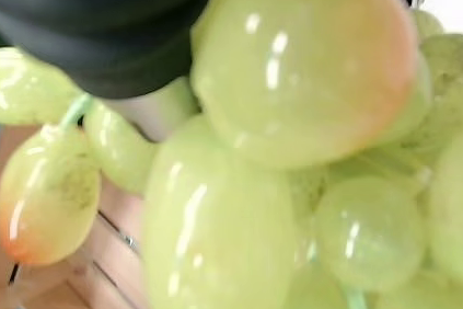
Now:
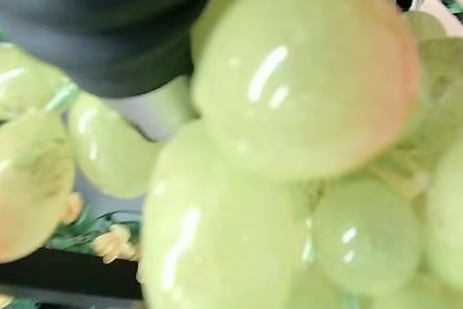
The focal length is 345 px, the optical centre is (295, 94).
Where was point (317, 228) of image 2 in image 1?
moved
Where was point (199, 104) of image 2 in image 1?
moved
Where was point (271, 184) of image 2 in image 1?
moved
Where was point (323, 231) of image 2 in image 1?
moved
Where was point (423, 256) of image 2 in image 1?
moved
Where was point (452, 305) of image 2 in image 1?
moved
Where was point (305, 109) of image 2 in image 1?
moved
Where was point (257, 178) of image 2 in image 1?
moved
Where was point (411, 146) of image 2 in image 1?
moved
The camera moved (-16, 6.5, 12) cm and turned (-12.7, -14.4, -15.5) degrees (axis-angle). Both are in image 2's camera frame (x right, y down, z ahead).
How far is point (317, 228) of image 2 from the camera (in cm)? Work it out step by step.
Match in image 1: it moved, so can't triangulate
Estimated depth: about 7.8 cm
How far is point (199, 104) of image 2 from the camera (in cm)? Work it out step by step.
Match in image 1: it moved, so can't triangulate
Estimated depth: about 7.2 cm
